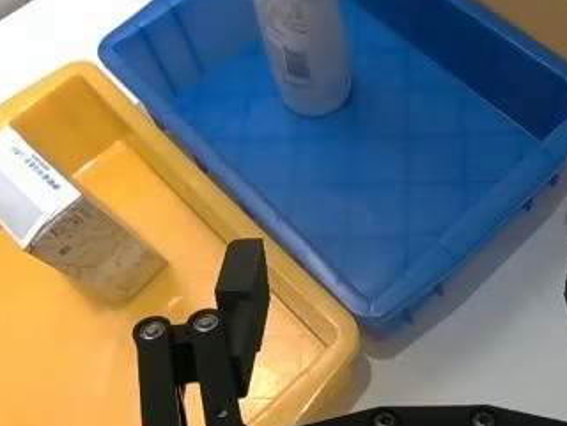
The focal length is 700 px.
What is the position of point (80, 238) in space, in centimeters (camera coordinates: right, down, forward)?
(-8.7, 1.1, 32.1)

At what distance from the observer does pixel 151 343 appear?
5.82 inches

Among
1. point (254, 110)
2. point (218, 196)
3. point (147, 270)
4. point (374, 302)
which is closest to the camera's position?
point (374, 302)

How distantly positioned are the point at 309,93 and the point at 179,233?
11.6cm

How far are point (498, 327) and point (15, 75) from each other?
372mm

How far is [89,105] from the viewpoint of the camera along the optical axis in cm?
43.6

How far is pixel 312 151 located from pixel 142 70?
116mm

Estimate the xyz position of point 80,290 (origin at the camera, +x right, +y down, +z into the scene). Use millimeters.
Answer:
(-115, 44, 428)

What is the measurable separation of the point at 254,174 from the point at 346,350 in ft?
0.522

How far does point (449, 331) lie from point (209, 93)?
0.745 feet

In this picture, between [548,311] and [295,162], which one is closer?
[548,311]

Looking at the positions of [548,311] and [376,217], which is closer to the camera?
[548,311]

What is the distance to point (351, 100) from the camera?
0.459 m

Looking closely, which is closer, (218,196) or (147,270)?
(218,196)

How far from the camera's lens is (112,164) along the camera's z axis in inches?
18.31

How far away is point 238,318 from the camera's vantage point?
0.510 ft

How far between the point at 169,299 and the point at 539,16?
0.853 ft

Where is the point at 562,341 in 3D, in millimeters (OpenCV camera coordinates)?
(152, 71, 365)

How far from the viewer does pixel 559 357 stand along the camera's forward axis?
361 millimetres

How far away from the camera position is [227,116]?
0.469 meters

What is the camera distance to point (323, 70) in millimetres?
411

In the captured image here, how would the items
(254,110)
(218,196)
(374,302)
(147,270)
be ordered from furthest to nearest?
(254,110) → (147,270) → (218,196) → (374,302)

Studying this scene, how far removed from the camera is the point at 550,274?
382 millimetres
